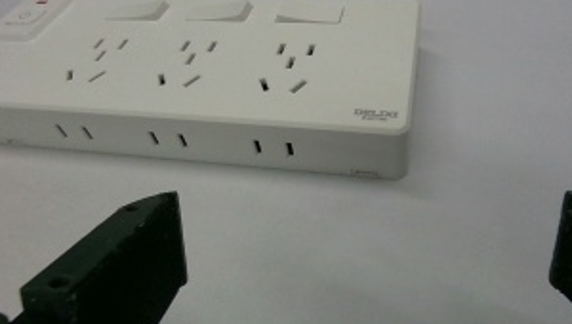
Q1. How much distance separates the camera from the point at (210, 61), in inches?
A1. 7.0 in.

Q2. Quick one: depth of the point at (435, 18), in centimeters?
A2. 21.7 cm.

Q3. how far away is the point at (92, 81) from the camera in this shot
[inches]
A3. 7.2 in.

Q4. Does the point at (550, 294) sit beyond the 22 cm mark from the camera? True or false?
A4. False.

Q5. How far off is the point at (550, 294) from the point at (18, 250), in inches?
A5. 7.2 in.

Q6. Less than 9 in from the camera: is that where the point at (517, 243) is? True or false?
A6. True.

